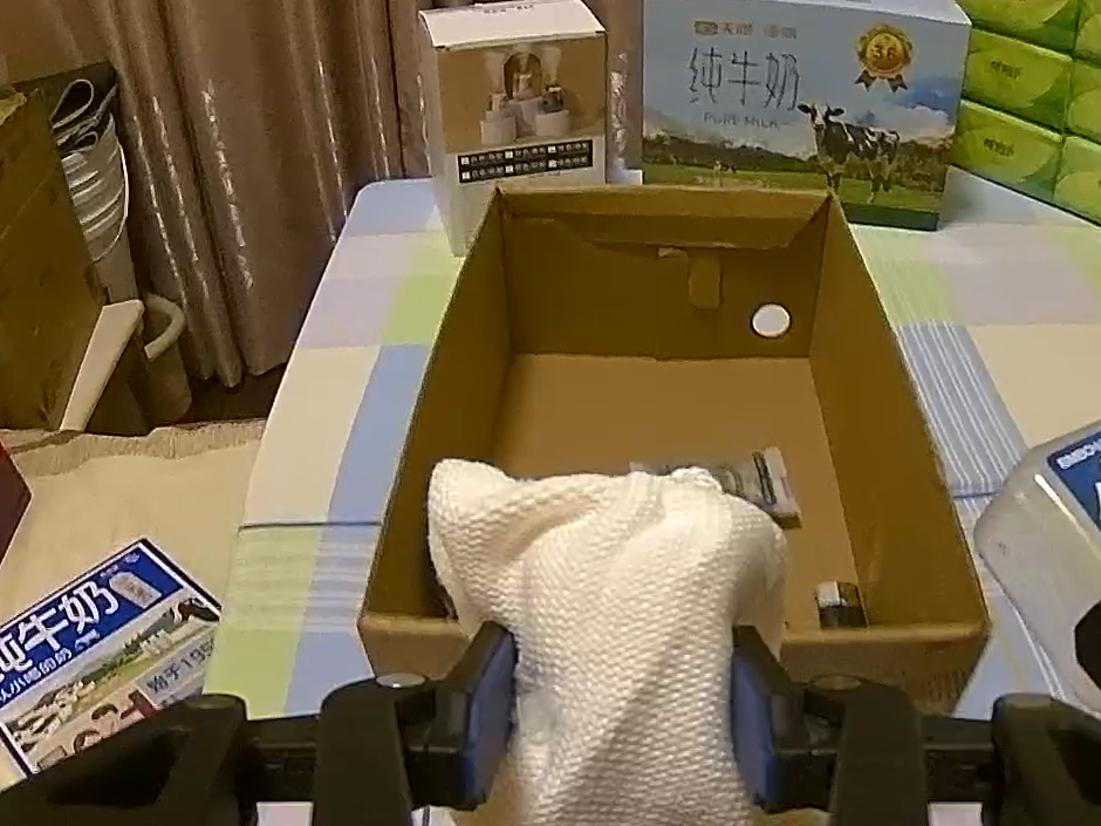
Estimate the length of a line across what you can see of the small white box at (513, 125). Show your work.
Actual size: about 14.3 cm
Endpoints: (425, 132), (606, 118)
Apparent size = sqrt((606 - 425)^2 + (132 - 118)^2) = 182 px
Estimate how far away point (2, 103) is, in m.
1.010
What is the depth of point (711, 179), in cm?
74.9
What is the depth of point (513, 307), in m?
0.580
